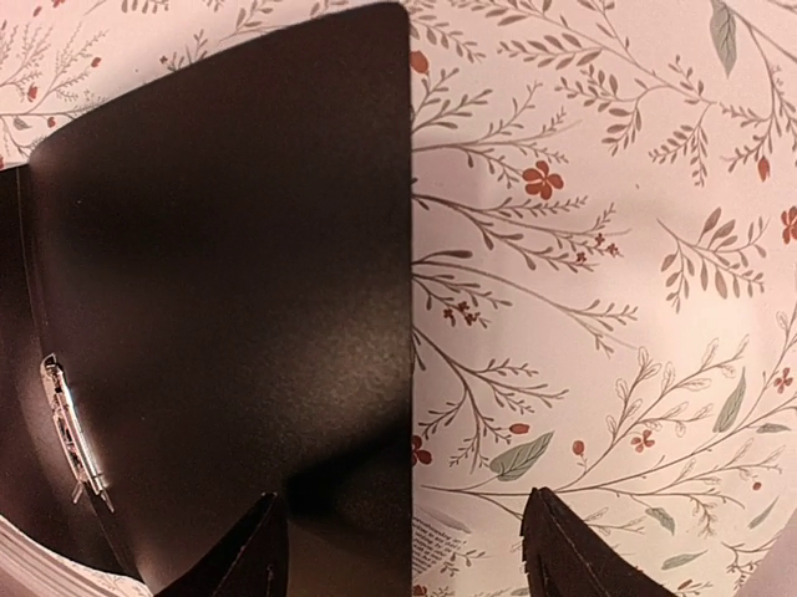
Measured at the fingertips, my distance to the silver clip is 23 centimetres.
